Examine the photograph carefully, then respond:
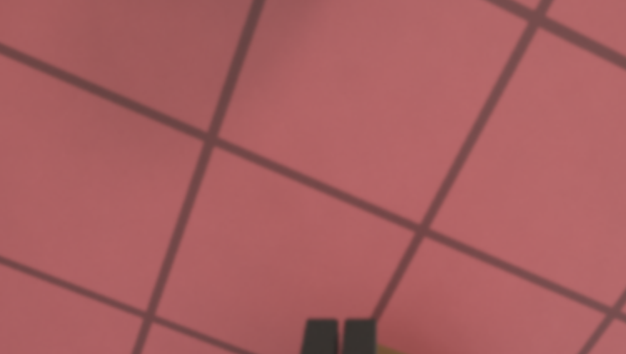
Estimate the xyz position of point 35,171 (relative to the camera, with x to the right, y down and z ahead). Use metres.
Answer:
(-0.057, -0.001, 0.151)

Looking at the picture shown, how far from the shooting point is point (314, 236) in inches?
5.84

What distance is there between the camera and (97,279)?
0.523 feet

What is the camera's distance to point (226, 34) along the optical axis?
135 millimetres

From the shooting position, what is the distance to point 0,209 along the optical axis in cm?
15.6

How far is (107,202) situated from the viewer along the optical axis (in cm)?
15.2

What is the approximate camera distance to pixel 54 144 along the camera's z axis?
14.8cm

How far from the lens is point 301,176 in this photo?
14.4cm

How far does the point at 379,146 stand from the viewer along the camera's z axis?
0.139m

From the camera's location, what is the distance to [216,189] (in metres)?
0.147
